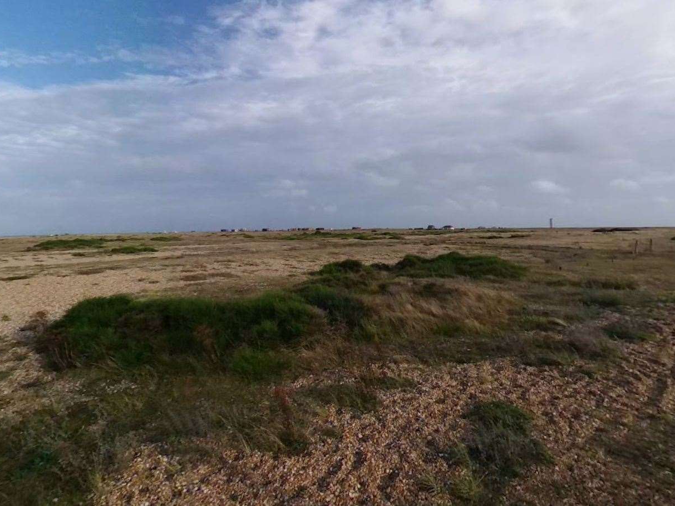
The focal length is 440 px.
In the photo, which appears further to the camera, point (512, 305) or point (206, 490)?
point (512, 305)

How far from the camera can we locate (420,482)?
4438 millimetres

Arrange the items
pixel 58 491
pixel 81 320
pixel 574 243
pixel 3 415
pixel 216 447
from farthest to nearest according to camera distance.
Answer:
pixel 574 243 > pixel 81 320 > pixel 3 415 > pixel 216 447 > pixel 58 491

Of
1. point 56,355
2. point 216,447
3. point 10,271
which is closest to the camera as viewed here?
point 216,447

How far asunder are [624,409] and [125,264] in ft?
98.9

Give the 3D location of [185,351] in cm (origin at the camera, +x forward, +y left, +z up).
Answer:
(848, 302, -195)

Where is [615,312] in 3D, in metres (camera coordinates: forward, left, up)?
(11.82, -7.24, -1.57)

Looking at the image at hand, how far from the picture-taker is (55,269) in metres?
26.7

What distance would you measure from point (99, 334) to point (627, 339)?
1110cm

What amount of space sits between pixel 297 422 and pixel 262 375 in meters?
1.88

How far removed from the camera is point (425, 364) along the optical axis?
7.84m

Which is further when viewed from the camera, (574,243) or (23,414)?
(574,243)

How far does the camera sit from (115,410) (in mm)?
6057

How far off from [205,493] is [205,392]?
100 inches

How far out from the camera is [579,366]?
7.60 metres

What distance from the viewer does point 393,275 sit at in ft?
65.3

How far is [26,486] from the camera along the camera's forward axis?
14.1ft

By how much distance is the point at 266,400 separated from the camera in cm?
630

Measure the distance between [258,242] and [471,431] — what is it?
197 feet

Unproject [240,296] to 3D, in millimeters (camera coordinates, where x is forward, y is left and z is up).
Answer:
(14204, 3220, -1445)

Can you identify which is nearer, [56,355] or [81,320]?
[56,355]

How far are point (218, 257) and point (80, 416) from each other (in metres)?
29.6

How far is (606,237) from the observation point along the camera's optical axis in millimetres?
65184
